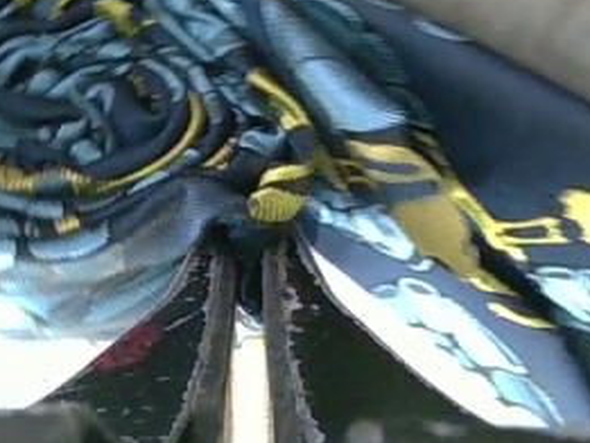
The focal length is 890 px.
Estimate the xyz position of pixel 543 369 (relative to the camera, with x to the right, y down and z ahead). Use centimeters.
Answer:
(3.7, 2.2, 13.5)

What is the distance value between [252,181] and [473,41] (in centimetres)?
3.8

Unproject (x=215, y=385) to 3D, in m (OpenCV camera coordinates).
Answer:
(-0.008, 0.015, 0.087)

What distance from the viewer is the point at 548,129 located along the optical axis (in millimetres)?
107

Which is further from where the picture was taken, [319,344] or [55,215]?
[55,215]

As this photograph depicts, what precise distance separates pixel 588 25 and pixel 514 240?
0.032 m

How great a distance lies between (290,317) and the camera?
103 mm

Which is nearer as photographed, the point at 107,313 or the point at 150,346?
the point at 150,346

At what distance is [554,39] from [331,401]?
5.2cm

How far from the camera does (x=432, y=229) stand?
0.123 m

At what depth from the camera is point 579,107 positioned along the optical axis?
103mm

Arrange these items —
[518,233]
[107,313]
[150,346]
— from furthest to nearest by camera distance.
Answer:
1. [107,313]
2. [518,233]
3. [150,346]

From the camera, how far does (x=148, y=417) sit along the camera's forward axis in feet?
0.245

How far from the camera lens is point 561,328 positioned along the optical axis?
0.420ft

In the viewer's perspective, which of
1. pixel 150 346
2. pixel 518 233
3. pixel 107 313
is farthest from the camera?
pixel 107 313

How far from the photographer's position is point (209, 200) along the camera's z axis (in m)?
0.127

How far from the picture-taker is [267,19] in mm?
119

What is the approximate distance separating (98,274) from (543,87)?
6.8 centimetres

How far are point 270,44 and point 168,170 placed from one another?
24mm

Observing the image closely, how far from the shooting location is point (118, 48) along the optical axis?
13.7 centimetres

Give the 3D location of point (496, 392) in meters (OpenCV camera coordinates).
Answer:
(0.033, 0.028, 0.150)

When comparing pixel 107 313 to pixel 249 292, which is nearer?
pixel 249 292
